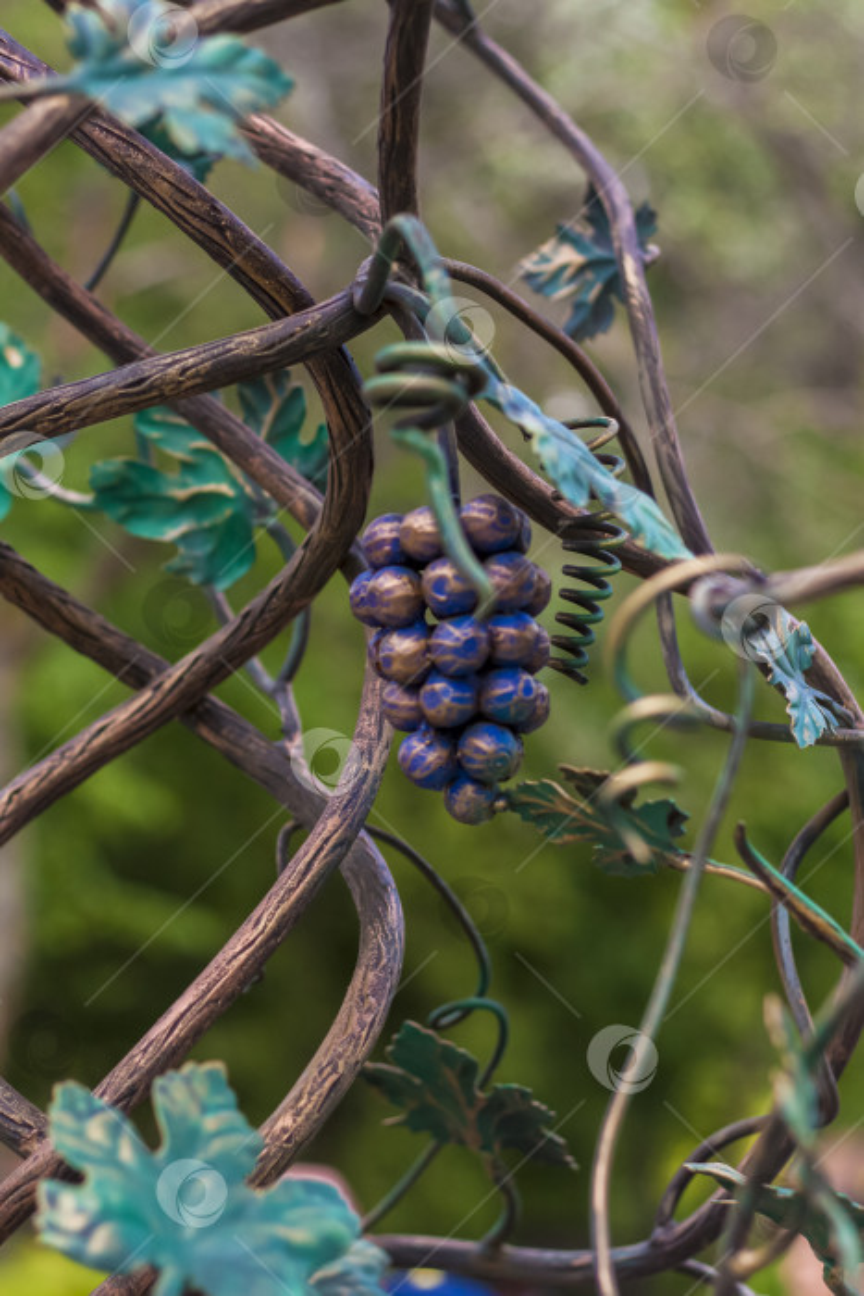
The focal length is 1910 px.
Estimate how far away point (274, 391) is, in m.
1.37
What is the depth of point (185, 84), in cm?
71.7
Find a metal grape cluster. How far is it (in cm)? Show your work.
Pixel: (456, 654)
Edges: (426, 506), (474, 821)
Size in the image = √((474 - 426)² + (821 - 506)²) = 319 px
Actual size ≈ 16.0 cm
Distance from the camera = focal length · actual size / size in the image = 1910 · 16.0 / 319 = 95.8 cm
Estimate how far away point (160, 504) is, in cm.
132.3
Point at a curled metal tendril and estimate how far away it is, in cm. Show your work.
Pixel: (592, 573)
Edges: (574, 680), (609, 419)
Size in the image = √((609 - 574)² + (680 - 419)²) = 263 px
Actual size ≈ 13.9 cm
Distance from the camera = focal length · actual size / size in the image = 1910 · 13.9 / 263 = 100.9 cm
